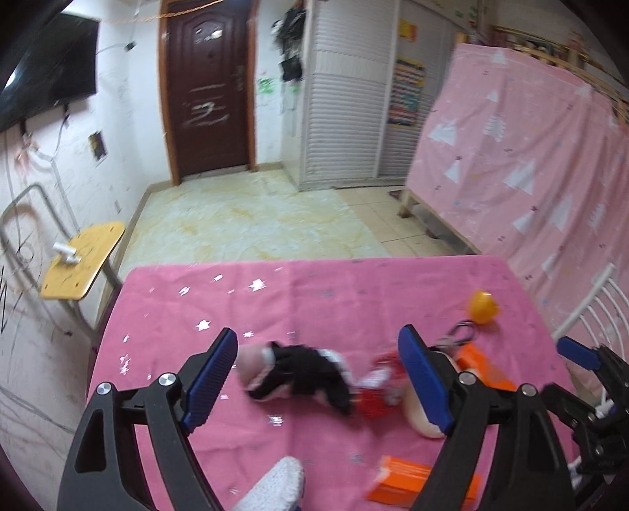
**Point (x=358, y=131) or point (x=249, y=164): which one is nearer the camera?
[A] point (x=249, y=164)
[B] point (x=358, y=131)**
[B]

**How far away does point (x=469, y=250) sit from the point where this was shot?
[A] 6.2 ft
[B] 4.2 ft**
[B]

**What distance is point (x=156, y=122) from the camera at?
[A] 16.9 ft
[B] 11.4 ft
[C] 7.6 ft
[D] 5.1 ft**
[D]

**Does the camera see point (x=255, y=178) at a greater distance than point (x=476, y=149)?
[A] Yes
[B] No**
[A]

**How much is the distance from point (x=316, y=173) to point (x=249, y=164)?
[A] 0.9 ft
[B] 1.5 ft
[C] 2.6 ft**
[C]

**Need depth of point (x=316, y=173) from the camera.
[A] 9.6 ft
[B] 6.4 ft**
[B]

